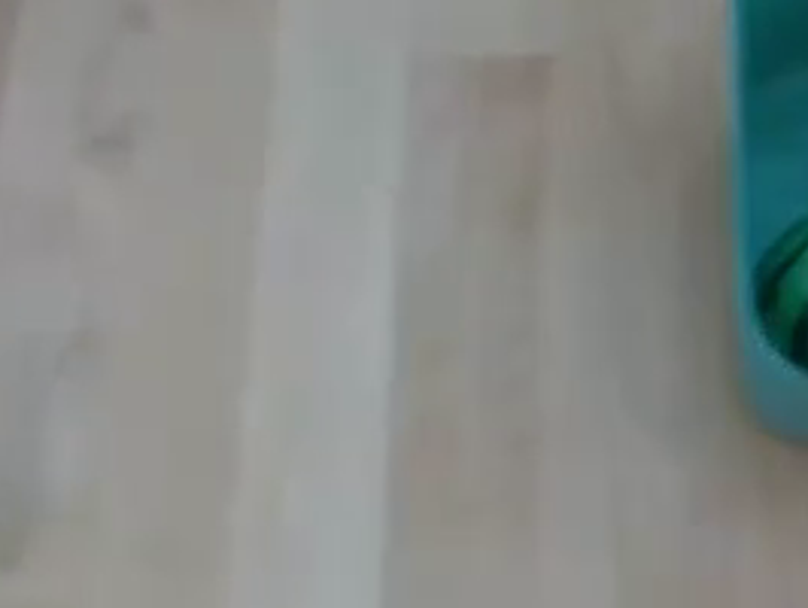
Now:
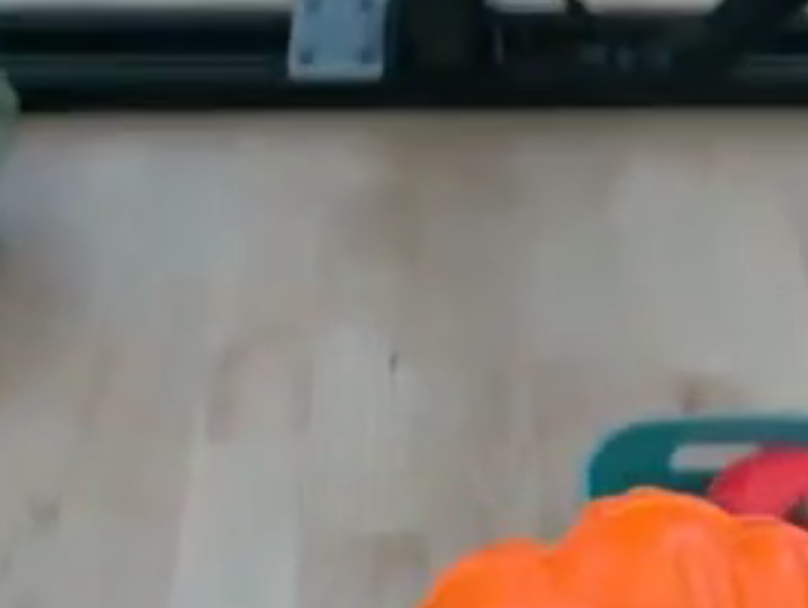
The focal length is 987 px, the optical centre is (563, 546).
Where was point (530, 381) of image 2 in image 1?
out of view
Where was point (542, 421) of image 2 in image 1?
out of view
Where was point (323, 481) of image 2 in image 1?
out of view
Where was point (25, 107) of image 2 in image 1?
out of view
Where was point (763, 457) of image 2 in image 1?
out of view
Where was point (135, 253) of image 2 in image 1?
out of view
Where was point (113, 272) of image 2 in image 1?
out of view
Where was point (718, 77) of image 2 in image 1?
out of view
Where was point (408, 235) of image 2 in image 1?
out of view
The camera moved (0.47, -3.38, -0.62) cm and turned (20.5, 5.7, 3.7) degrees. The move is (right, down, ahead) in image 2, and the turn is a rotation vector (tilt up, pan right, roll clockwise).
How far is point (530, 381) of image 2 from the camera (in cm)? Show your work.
Same point in image 1: out of view, so can't triangulate
Depth ~ 43.1 cm
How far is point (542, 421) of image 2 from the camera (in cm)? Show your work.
Same point in image 1: out of view, so can't triangulate
Depth ~ 41.9 cm
